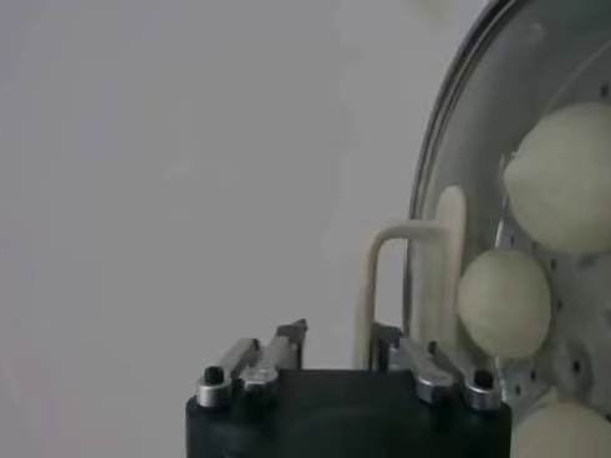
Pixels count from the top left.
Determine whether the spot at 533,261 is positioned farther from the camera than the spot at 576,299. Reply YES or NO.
YES.
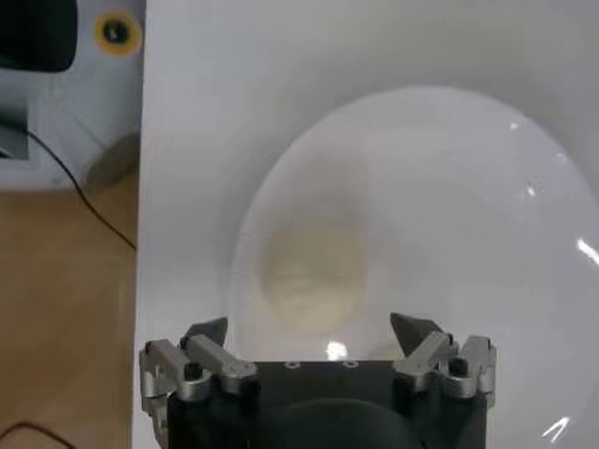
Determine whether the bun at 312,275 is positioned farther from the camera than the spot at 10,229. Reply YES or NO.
NO.
